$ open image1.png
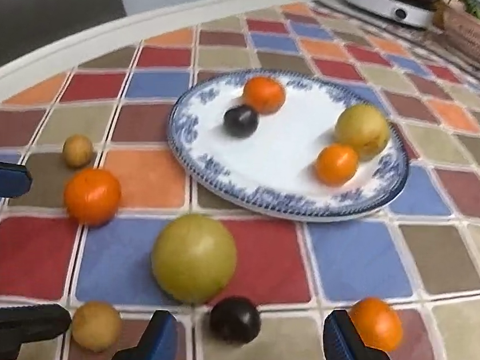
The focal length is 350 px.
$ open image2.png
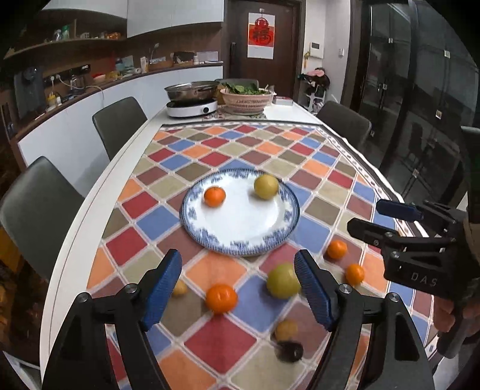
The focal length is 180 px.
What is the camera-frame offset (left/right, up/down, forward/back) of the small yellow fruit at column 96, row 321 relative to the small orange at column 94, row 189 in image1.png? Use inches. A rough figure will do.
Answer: 1 to the right / 3 down / 2 back
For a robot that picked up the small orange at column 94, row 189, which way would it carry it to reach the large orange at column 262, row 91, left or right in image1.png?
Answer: right
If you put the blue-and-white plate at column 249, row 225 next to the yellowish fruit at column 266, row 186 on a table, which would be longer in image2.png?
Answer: blue-and-white plate
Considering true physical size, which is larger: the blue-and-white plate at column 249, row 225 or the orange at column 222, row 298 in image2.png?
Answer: blue-and-white plate
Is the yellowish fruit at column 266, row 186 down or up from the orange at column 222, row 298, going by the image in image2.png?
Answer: up
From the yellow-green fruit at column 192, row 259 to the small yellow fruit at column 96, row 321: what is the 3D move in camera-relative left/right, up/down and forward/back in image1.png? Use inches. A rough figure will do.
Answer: 2 to the left / 1 down / 1 back
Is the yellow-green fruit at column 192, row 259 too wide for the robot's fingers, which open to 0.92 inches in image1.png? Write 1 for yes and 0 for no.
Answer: 1
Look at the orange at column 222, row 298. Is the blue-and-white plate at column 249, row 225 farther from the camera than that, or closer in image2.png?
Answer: farther
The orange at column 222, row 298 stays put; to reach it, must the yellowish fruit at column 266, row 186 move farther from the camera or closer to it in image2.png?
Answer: closer
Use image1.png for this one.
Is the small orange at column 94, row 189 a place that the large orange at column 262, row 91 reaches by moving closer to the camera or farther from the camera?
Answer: closer
